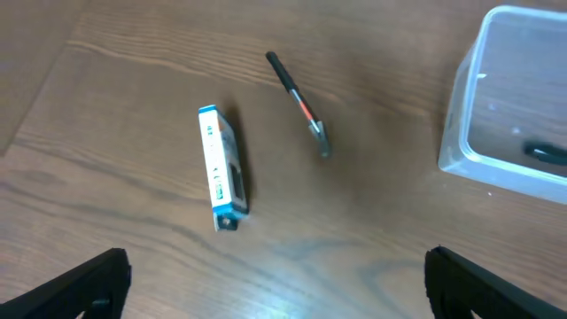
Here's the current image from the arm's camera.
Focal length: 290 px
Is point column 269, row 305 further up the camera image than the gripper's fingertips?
no
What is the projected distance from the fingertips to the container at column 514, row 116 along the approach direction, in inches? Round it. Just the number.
12
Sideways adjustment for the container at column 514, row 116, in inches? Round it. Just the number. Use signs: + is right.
+12
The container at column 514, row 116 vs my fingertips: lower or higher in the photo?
higher
